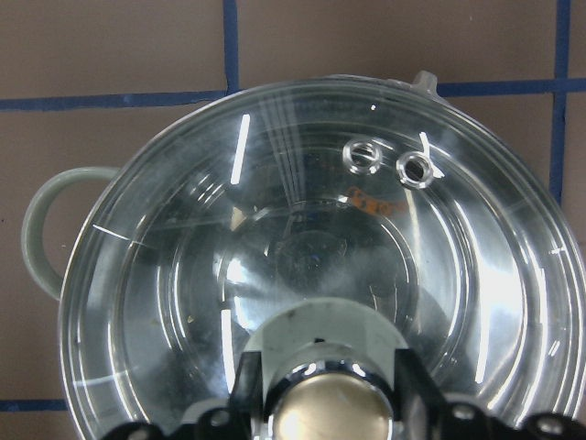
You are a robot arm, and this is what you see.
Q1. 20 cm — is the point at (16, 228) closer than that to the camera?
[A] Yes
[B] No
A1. [B] No

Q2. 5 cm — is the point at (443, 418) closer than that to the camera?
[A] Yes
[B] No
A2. [B] No

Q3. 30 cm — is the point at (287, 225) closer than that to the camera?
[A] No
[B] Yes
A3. [B] Yes

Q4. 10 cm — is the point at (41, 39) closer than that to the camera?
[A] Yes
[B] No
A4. [B] No

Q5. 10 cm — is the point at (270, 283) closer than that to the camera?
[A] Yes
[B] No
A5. [B] No

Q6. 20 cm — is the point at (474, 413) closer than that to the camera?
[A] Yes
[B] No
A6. [A] Yes

